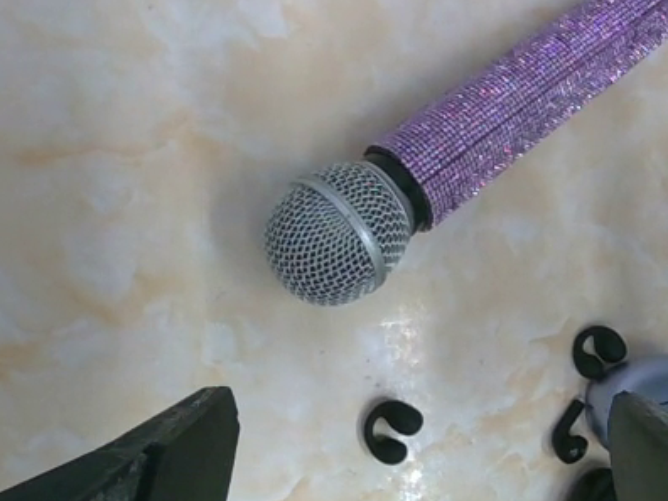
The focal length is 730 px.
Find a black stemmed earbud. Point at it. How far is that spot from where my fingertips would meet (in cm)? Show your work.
Where the fingertips would meet: at (416, 412), depth ≈ 14.9 cm
Black stemmed earbud: at (402, 417), depth ≈ 31.0 cm
Forward = object depth - fingertip depth = 31.0 - 14.9 = 16.1 cm
Right of the fingertips ≈ -0.6 cm
Down from the fingertips ≈ 2.3 cm
Total distance = √(forward² + right² + down²) = √(16.1² + (-0.6)² + 2.3²) = 16.3 cm
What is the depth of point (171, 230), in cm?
27.7
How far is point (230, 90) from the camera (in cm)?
28.5
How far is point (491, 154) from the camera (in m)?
0.289
